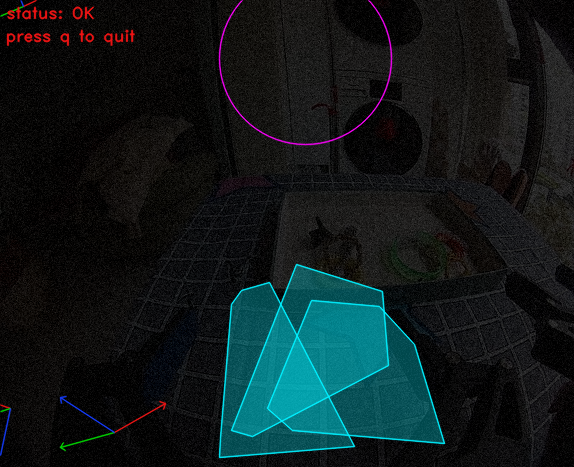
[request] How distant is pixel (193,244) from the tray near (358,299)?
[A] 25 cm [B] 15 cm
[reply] A
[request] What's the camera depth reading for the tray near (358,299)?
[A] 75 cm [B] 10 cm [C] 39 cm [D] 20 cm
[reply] D
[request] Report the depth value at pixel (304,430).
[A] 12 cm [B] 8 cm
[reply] A
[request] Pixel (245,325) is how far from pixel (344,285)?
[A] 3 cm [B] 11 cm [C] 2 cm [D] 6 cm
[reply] B
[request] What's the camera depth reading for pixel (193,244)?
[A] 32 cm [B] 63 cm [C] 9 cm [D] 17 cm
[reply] A
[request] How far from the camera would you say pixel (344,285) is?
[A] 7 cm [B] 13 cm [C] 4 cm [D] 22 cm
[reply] D
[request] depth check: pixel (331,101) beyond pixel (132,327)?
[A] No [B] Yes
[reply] B
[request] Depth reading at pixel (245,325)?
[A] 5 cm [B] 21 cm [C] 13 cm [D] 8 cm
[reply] B
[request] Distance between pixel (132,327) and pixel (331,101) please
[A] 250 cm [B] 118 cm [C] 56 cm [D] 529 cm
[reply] B
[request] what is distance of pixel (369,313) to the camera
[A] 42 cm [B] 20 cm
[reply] B
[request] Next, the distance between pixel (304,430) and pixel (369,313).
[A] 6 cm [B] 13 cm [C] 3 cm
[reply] B
